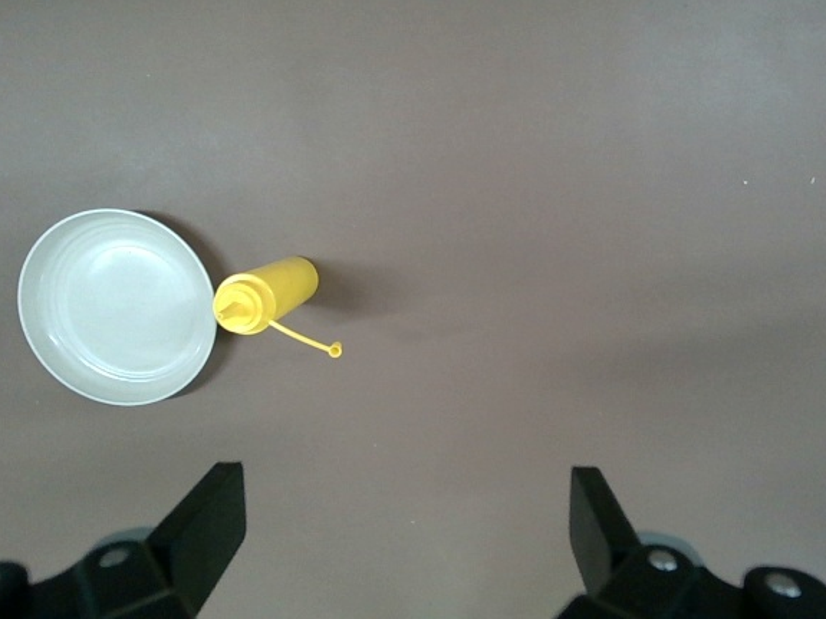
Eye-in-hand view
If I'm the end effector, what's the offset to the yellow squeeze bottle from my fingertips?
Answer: left: 13.5 centimeters, up: 1.3 centimeters, forward: 25.9 centimeters
